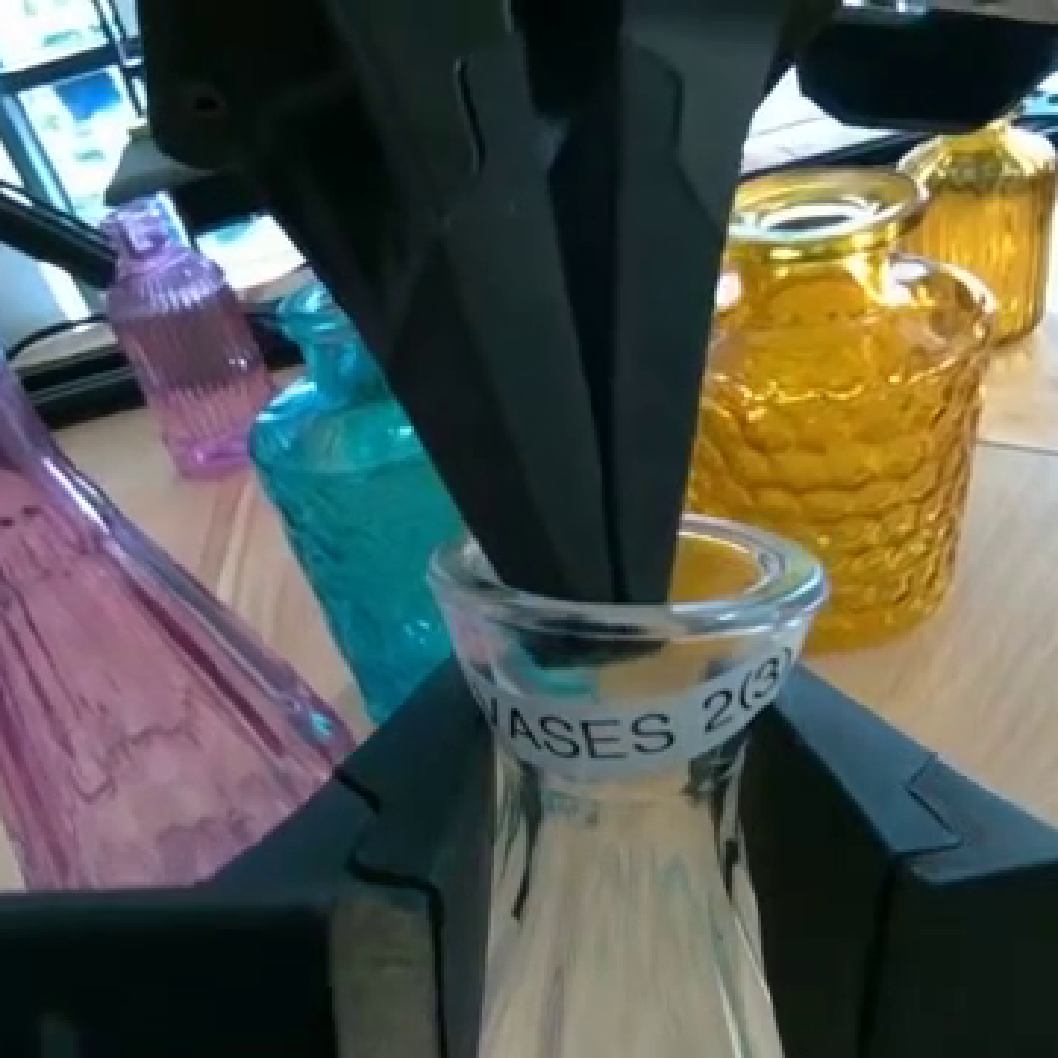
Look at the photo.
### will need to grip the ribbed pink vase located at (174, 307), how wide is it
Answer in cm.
5.7

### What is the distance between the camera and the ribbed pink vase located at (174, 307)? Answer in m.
0.445

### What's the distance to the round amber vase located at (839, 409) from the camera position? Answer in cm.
19.0

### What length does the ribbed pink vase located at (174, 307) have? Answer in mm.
132

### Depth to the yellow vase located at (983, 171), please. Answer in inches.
14.9

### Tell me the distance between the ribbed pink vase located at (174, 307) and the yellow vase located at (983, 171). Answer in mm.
355

